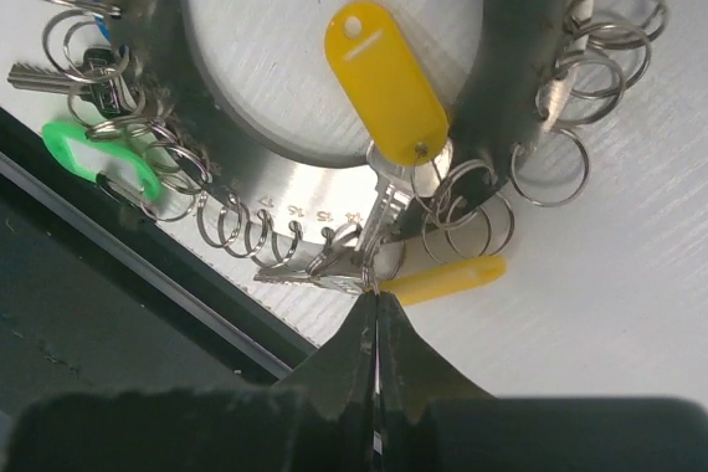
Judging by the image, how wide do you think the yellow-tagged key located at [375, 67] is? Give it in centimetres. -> 2
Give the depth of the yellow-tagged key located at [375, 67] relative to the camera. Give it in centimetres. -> 13
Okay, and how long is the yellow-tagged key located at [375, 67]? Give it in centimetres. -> 5
